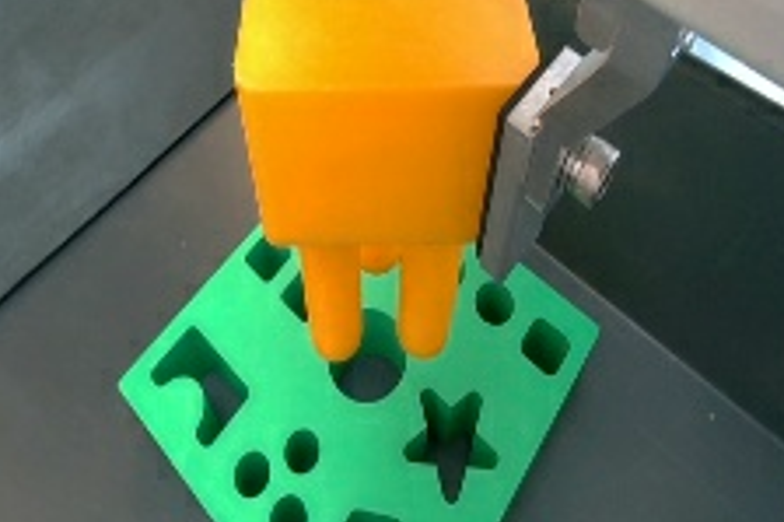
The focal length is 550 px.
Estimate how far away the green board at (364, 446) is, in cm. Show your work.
True span ≈ 23.6 cm
Edge pixels: (160, 338), (500, 519)
Span in the image = sqrt((500 - 160)^2 + (519 - 338)^2) = 385 px
Depth = focal length * true span / span in the image = 550 * 23.6 / 385 = 33.7 cm
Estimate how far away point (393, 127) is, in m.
0.117
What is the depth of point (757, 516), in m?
0.351
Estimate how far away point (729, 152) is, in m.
0.318
